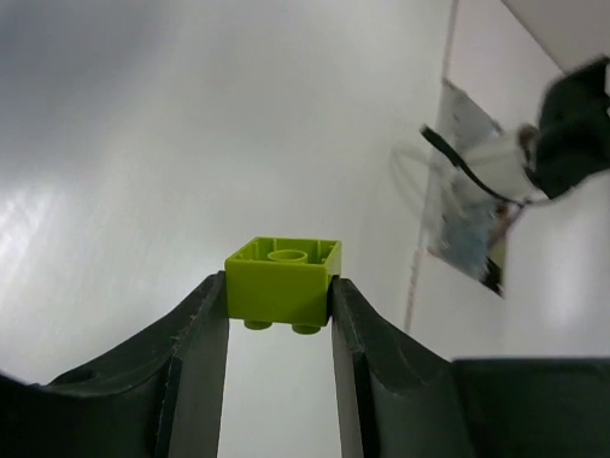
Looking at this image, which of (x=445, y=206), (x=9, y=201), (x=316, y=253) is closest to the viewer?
(x=316, y=253)

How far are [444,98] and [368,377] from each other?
1.587 feet

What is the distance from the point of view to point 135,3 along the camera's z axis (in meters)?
0.31

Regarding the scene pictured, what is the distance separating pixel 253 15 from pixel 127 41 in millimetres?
113

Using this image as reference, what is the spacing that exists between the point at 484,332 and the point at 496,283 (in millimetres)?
59

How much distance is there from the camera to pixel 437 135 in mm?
438

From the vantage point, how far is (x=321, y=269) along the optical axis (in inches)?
5.39

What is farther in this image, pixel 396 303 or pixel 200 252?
pixel 396 303

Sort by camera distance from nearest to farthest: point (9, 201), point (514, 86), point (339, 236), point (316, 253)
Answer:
1. point (316, 253)
2. point (9, 201)
3. point (339, 236)
4. point (514, 86)

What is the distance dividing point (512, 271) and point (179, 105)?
15.56 inches

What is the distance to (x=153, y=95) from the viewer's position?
1.008ft

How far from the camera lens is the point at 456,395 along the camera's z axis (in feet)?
0.13

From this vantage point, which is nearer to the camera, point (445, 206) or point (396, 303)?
point (396, 303)

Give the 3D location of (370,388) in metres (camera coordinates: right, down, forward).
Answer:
(0.010, 0.024, 0.072)

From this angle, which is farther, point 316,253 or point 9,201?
point 9,201

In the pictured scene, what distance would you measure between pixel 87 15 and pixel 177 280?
0.17m

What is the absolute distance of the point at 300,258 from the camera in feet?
0.52

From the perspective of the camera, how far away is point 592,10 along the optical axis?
60.8 cm

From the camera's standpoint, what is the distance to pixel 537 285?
543 mm

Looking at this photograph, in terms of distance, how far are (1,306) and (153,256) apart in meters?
0.08

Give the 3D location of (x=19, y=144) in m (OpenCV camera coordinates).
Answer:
(-0.155, -0.046, 0.254)

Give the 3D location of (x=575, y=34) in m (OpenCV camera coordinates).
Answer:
(0.370, -0.266, 0.642)

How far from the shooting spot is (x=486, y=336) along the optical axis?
0.47 meters
